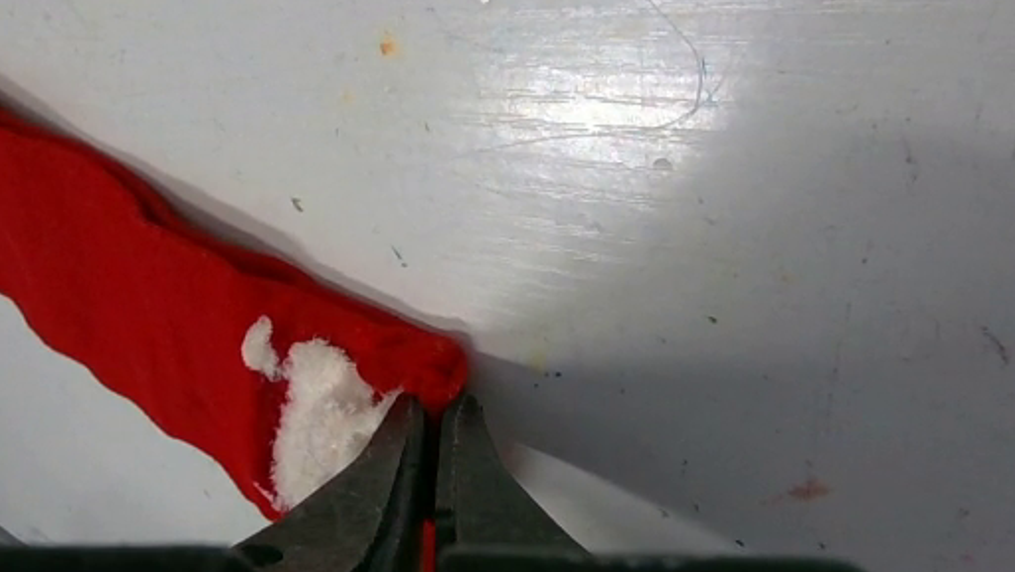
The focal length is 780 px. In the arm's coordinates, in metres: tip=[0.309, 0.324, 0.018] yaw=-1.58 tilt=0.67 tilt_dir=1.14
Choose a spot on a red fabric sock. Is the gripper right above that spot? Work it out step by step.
Red fabric sock: at (119, 282)
Spot straight below the gripper: (458, 396)
Offset right in the picture: about -0.096 m
Offset up in the picture: about -0.003 m
Picture right, in the arm's axes = (cos(yaw), sin(yaw)) = (cos(-1.58), sin(-1.58)) = (-0.009, -1.000)
Picture up, in the arm's axes = (-sin(yaw), cos(yaw)) = (1.000, -0.009)
Move = offset right * picture right + offset up * picture up = -0.096 * (-0.009, -1.000) + (-0.003) * (1.000, -0.009) = (-0.002, 0.096) m
Goal = tip + move = (0.309, 0.324) + (-0.002, 0.096) = (0.307, 0.420) m
Distance to move = sqrt((-0.002)^2 + 0.096^2) = 0.096 m
Lined up (within 0.02 m)? 0.096 >= 0.02, so no
